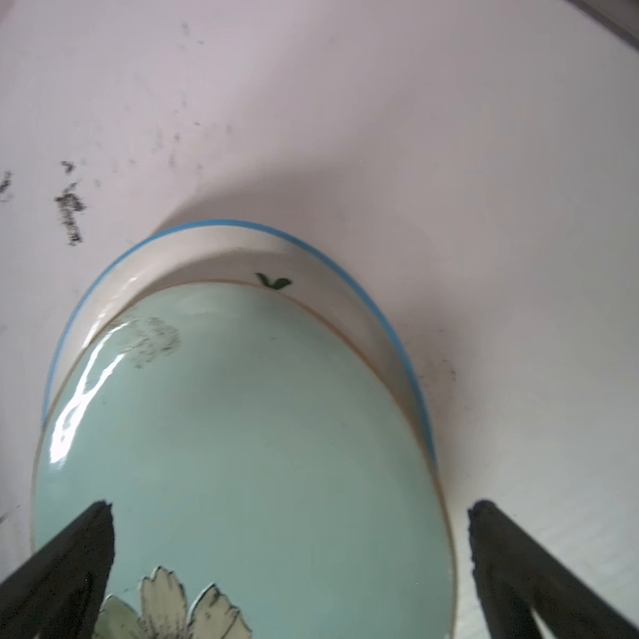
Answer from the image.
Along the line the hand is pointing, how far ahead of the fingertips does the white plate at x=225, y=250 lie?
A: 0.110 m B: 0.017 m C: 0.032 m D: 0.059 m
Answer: A: 0.110 m
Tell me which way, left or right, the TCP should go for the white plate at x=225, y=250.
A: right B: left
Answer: B: left
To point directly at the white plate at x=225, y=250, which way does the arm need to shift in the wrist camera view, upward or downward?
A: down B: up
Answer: B: up
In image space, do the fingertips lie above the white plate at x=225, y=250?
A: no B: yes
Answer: A: no
